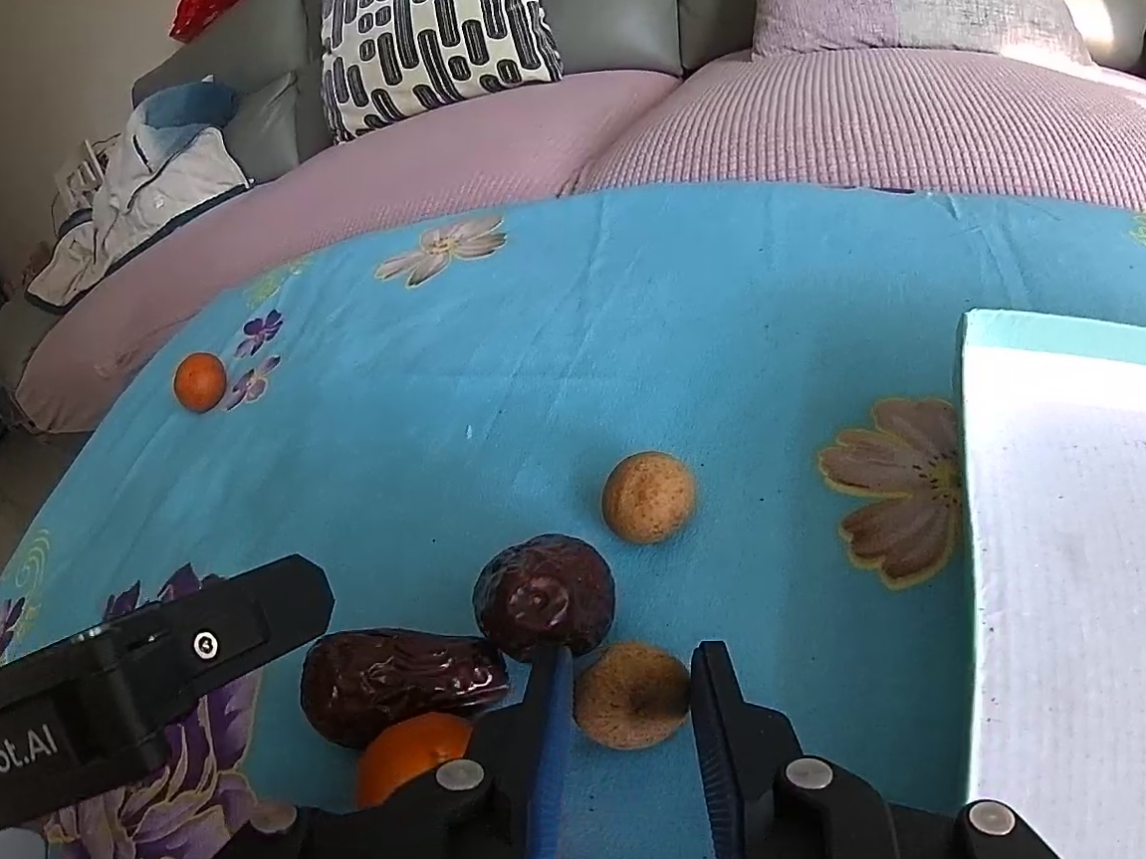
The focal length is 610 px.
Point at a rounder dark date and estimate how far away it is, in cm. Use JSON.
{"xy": [542, 596], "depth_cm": 13.1}
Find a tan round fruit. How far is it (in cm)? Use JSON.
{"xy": [628, 695], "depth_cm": 12.7}
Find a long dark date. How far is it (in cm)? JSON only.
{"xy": [404, 684], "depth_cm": 13.6}
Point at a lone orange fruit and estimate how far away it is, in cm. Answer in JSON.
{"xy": [198, 383], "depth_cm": 29.7}
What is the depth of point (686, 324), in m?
0.234
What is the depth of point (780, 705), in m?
0.134
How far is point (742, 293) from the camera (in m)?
0.239
